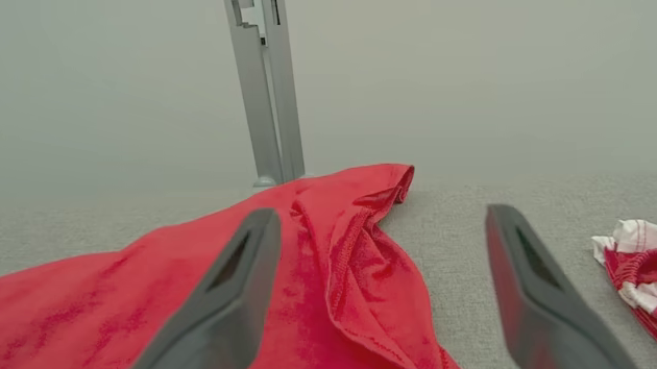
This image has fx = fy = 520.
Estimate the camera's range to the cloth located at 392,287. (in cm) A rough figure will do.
The depth is 31 cm.
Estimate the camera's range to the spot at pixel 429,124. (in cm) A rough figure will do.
The depth is 74 cm.
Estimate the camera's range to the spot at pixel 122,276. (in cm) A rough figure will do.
The depth is 28 cm.
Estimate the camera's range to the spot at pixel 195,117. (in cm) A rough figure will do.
The depth is 77 cm.
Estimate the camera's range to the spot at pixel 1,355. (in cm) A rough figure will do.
The depth is 25 cm.
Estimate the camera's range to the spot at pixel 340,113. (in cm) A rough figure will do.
The depth is 75 cm.
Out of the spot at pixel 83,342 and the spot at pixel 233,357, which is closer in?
Closer: the spot at pixel 233,357
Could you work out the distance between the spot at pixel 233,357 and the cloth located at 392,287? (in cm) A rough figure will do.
It comes to 23 cm.
